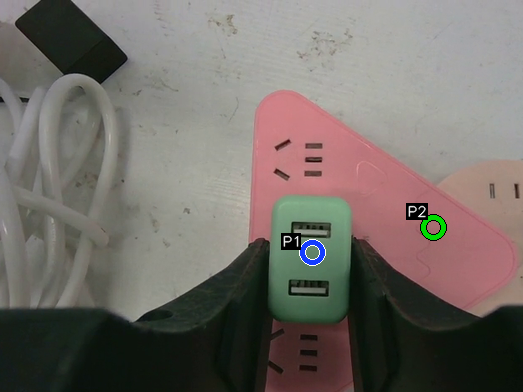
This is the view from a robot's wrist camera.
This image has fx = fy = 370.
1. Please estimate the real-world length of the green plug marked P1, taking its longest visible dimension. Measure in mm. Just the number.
40
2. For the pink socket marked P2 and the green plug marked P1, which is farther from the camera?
pink socket
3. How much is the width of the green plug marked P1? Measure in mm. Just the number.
26
